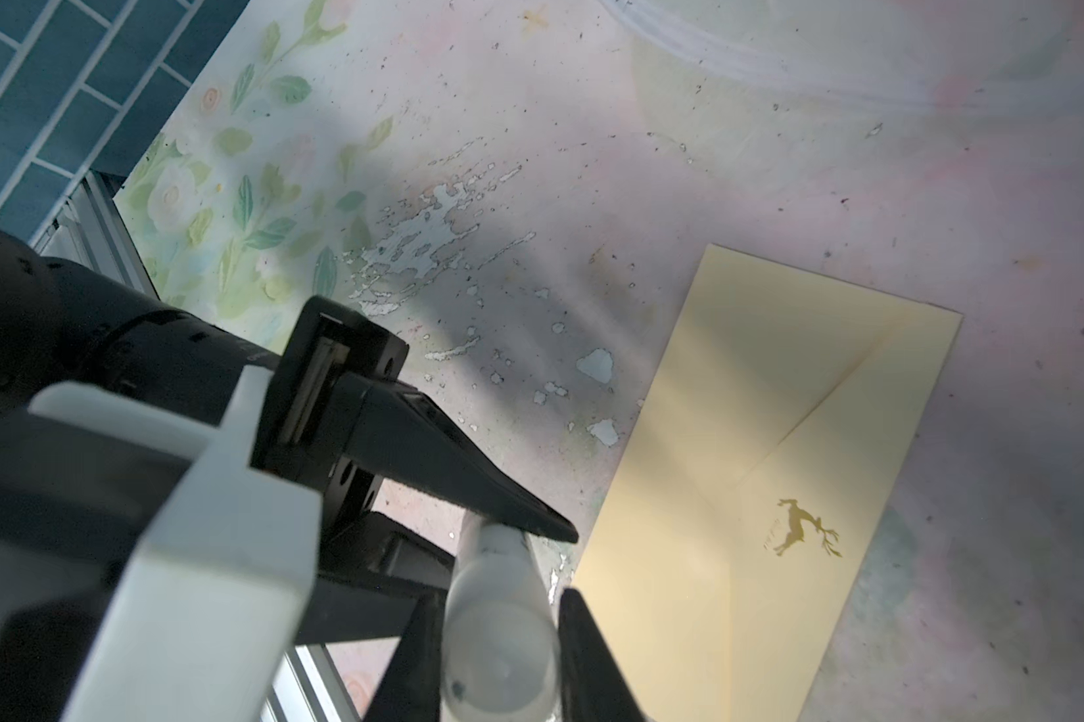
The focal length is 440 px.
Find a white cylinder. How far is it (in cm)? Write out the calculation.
Position in the image: (498, 688)
Edge pixels: (444, 623), (554, 626)
Size in pixels = sqrt((554 - 444)**2 + (626 - 623)**2) = 110 px
True size ~ 2.1 cm
Depth = focal length * true size / size in pixels = 440 * 2.1 / 110 = 8.4 cm
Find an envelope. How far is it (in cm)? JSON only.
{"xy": [801, 365], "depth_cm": 21.9}
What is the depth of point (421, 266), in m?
0.313
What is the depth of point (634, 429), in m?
0.242
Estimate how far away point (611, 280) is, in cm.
26.1
